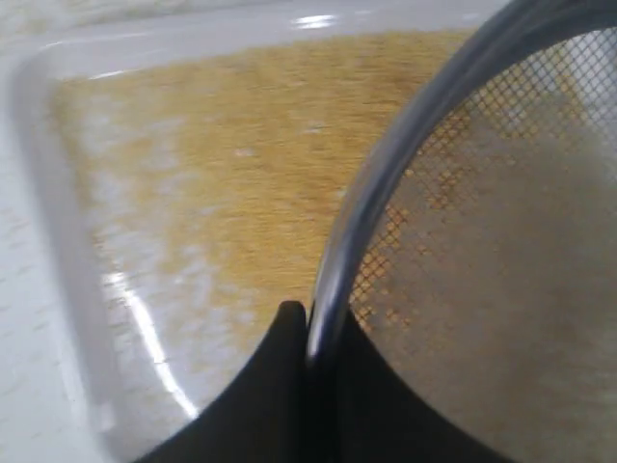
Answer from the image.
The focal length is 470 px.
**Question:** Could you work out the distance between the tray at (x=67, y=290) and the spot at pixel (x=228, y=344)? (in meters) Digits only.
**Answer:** 0.069

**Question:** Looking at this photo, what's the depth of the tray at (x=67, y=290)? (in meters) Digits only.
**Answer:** 0.196

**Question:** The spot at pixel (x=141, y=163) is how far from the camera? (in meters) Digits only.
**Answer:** 0.198

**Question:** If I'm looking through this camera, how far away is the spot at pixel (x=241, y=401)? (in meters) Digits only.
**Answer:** 0.075

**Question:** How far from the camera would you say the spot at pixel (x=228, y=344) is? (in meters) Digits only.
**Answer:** 0.205

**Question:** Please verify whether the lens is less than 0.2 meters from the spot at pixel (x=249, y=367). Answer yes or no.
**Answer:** Yes

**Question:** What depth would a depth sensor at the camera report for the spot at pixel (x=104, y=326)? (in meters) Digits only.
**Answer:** 0.199

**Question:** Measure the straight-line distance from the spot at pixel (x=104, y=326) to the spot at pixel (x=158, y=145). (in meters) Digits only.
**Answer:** 0.079

